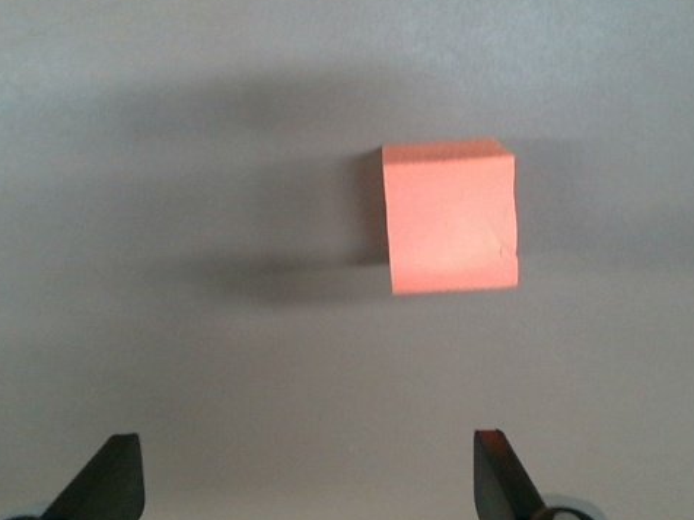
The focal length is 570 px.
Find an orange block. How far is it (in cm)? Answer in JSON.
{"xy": [448, 190], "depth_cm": 26.6}
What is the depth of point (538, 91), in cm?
30.0
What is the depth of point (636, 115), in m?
0.30
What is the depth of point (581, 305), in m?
0.33
